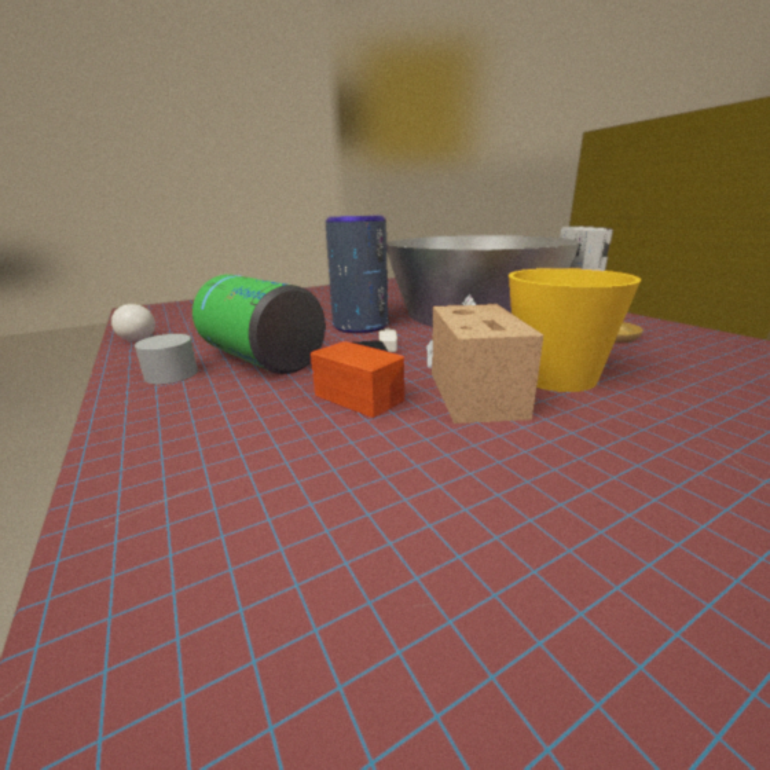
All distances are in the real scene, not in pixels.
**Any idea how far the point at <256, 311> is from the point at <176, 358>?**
8.3 cm

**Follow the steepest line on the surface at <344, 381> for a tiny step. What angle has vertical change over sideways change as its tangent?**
90 deg

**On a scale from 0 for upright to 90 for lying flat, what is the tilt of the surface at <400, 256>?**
14 deg

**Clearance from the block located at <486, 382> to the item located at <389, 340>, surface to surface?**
6.3 cm

